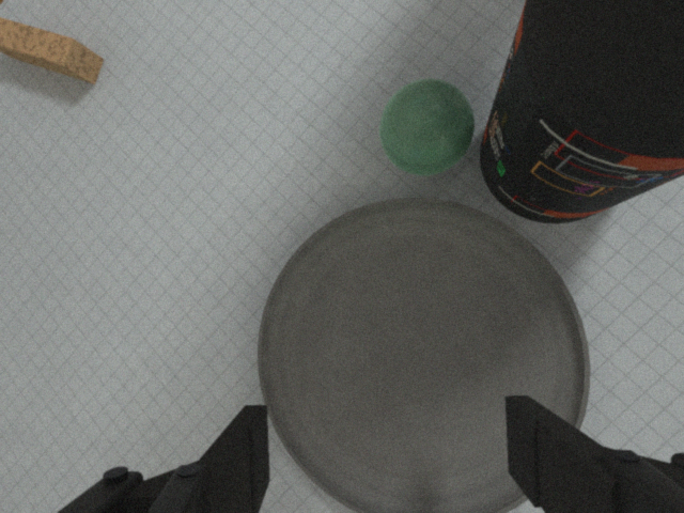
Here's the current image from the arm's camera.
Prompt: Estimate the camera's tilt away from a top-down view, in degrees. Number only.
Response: 14

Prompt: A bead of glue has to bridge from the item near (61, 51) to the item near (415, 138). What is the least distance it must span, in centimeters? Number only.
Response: 19

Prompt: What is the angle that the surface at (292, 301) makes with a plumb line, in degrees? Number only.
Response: 71

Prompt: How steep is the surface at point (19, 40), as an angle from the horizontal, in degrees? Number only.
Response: 0

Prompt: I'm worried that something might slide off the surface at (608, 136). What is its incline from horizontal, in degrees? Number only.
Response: 90

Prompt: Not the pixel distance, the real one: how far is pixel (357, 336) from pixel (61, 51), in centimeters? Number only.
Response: 24

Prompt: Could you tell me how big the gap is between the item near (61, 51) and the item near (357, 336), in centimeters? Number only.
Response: 18

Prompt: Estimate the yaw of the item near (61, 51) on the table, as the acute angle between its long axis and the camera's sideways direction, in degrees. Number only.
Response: 21

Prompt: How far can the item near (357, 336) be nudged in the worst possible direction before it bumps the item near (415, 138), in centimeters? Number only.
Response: 1

